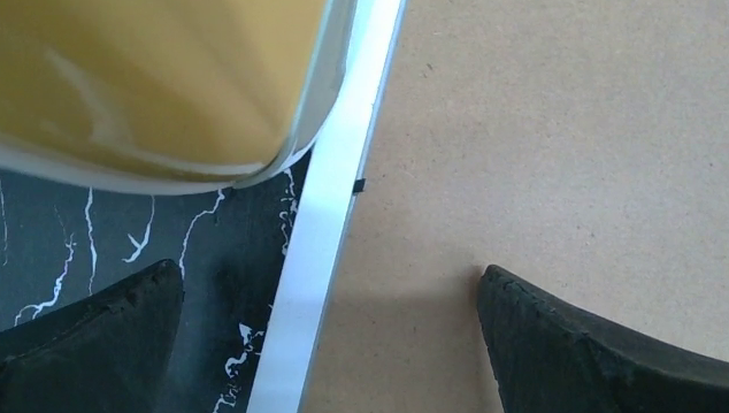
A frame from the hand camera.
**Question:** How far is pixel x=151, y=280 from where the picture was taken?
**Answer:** The range from the camera to pixel x=151, y=280 is 12.2 centimetres.

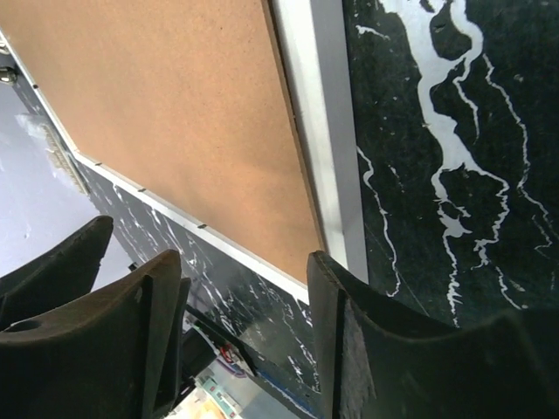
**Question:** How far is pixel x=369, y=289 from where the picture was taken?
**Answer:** The range from the camera to pixel x=369, y=289 is 10.2 centimetres.

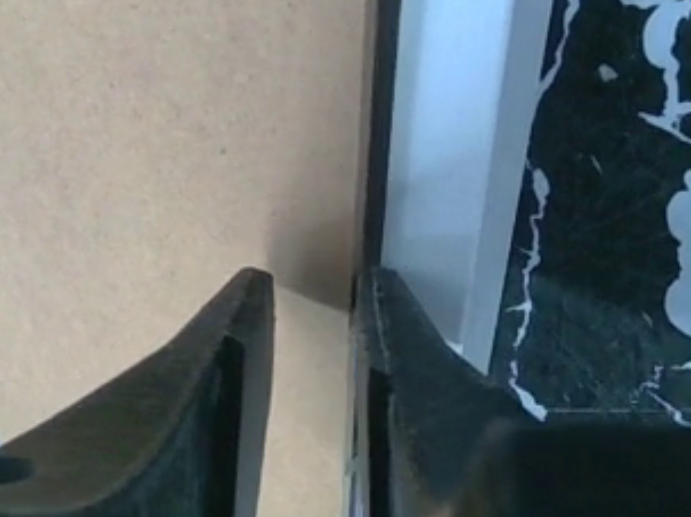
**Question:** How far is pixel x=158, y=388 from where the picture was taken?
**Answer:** The range from the camera to pixel x=158, y=388 is 9.5 centimetres.

